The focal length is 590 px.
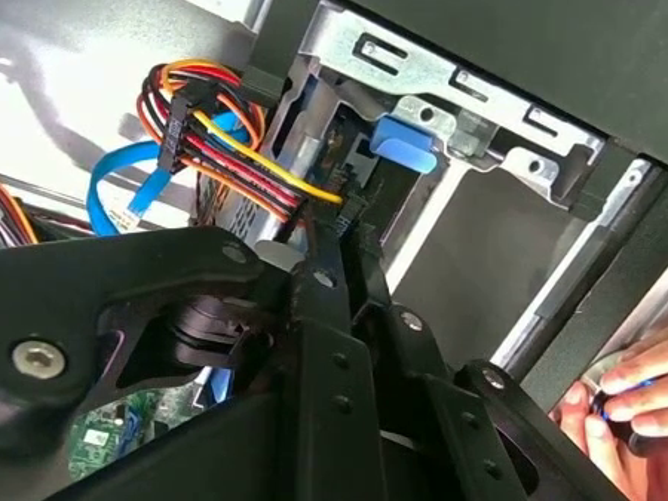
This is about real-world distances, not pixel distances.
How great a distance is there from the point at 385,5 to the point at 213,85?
55 millimetres

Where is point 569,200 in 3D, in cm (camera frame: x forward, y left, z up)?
(16.4, -6.3, 1.3)

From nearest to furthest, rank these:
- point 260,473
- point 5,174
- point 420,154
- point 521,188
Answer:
point 260,473
point 420,154
point 521,188
point 5,174

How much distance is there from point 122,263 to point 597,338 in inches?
5.68

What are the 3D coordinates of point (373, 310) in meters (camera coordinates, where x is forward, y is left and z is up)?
(0.138, -0.009, -0.014)

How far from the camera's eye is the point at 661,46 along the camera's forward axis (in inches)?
5.55

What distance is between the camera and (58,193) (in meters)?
0.30

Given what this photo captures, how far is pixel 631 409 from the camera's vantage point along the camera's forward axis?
40.5 centimetres

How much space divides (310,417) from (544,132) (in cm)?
10.4

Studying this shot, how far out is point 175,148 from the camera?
15.3 centimetres

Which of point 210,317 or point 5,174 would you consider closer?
point 210,317

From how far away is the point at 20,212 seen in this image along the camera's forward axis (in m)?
0.23

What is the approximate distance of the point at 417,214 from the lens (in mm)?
170

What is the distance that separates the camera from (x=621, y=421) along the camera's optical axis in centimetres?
41.9

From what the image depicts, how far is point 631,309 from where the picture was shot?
0.583 feet

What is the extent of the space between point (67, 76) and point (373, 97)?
189 millimetres

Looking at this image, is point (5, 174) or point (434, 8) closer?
point (434, 8)

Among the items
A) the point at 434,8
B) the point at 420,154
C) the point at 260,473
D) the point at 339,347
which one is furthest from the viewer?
the point at 420,154

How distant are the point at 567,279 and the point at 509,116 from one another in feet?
0.18

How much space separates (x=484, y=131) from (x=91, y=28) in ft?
0.66

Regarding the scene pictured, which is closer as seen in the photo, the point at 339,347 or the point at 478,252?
the point at 339,347

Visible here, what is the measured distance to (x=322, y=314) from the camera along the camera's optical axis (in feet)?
0.38

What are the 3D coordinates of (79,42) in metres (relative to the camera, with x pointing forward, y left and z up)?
(0.269, 0.119, 0.097)
